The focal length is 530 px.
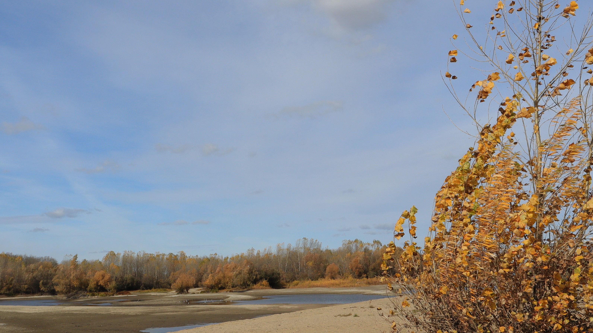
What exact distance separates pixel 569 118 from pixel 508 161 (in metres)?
0.96

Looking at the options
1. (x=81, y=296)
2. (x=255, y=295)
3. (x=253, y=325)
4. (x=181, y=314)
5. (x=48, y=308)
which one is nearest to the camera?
(x=253, y=325)

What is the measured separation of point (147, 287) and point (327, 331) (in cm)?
6611

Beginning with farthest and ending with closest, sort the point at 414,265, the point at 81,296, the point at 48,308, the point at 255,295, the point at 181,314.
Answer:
the point at 81,296
the point at 255,295
the point at 48,308
the point at 181,314
the point at 414,265

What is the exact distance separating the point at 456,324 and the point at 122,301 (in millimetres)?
47308

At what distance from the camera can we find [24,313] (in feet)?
110

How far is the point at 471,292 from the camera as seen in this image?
7592 millimetres

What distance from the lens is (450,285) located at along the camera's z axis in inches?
307

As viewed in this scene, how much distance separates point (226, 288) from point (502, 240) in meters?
62.3

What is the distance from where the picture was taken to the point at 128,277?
2837 inches

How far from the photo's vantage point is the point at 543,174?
294 inches

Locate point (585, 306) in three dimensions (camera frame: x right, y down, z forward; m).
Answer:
(3.67, 1.78, 7.56)

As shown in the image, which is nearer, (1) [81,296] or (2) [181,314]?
(2) [181,314]

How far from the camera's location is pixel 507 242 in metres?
7.25

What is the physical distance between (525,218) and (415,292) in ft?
8.15

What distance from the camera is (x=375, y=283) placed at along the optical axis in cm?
6517

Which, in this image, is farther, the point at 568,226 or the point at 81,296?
the point at 81,296

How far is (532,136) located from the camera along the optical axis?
7.77 metres

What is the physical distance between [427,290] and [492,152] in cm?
222

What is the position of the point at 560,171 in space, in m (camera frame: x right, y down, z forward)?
(3.37, 0.04, 7.38)

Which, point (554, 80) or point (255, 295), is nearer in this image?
point (554, 80)

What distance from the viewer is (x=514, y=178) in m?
7.27

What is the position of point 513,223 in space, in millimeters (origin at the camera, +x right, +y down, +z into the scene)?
(2613, 671, 6976)
